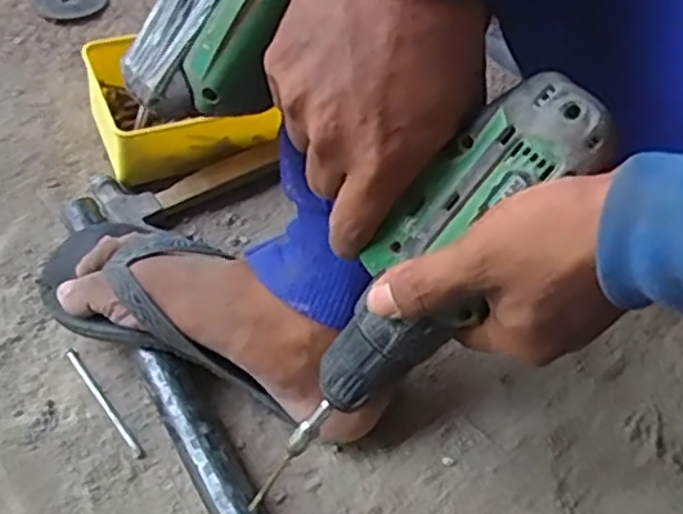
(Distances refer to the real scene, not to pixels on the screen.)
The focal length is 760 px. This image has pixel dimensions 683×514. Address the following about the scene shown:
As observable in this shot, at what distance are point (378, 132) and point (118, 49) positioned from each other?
388 millimetres

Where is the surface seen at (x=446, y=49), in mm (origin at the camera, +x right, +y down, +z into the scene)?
(44, -89, 325)

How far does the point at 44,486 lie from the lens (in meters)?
0.485

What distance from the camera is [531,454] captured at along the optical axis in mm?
543

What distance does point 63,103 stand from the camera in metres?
0.685

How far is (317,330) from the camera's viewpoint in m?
0.472

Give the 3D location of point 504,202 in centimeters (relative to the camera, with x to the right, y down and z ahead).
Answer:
(6.7, -2.3, 32.2)

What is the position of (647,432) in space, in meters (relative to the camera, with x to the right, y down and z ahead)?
(0.213, 0.121, 0.557)

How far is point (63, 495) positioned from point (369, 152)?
314 mm

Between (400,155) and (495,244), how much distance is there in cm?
5.7

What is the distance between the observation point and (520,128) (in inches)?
12.88

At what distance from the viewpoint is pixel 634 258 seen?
0.949ft

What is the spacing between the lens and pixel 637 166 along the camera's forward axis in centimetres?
30.3

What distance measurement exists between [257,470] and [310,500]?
0.039m

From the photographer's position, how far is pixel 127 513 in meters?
0.485

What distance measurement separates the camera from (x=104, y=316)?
0.507 meters
